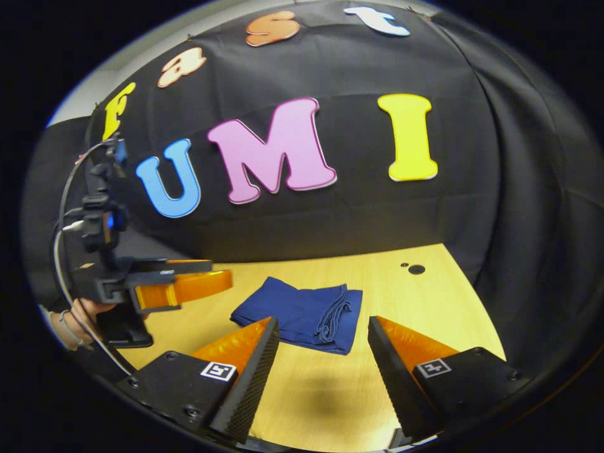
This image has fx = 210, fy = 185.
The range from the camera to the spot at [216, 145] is 22 inches.
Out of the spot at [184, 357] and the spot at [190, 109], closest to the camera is the spot at [184, 357].
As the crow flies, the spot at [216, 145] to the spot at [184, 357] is 26 inches.
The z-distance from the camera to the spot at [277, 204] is 25 inches.
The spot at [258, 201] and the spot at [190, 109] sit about 18 inches from each other.
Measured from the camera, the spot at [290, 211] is 26 inches away.
